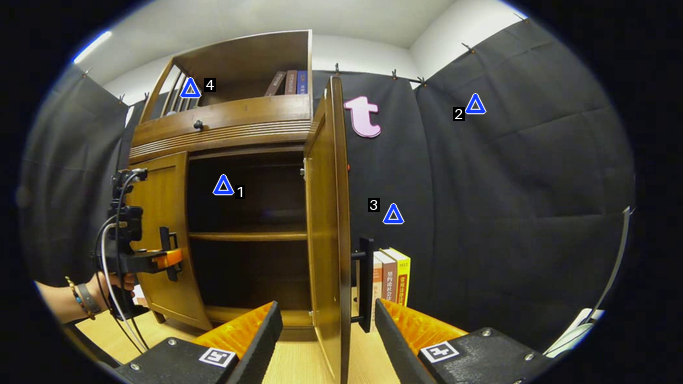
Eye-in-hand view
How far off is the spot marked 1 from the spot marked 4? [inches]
They're about 26.9 inches apart.

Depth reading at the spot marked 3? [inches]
41.6 inches from the camera.

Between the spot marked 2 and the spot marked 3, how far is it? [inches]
It's about 32.3 inches.

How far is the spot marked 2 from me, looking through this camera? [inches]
The depth is 32.3 inches.

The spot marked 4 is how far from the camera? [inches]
About 29.6 inches.

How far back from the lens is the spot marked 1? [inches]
Somewhere near 29.4 inches.

